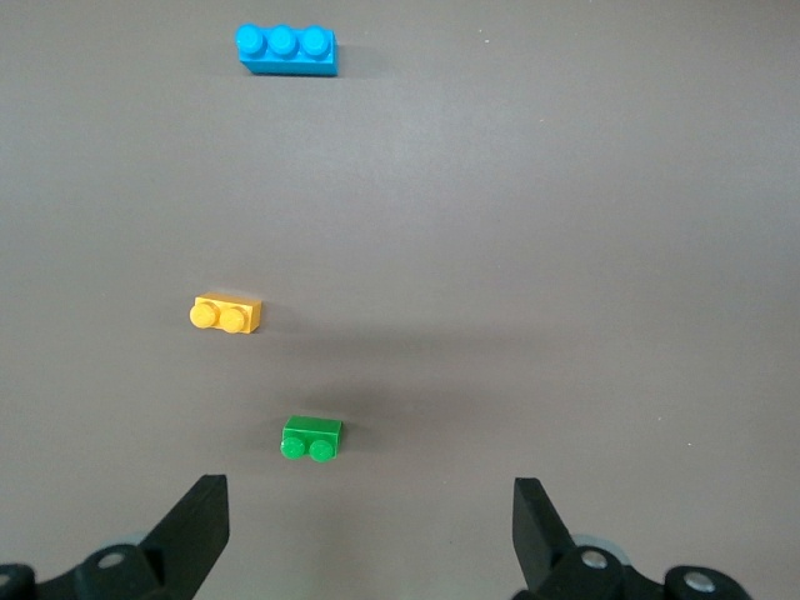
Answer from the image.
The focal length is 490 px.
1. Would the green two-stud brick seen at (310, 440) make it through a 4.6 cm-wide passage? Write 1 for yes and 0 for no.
0
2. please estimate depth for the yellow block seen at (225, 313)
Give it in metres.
0.514 m
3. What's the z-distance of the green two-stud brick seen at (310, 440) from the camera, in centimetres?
54.2 cm
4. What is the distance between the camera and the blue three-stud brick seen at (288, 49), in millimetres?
465 mm
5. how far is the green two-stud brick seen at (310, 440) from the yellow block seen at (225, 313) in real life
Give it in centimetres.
16.9 cm
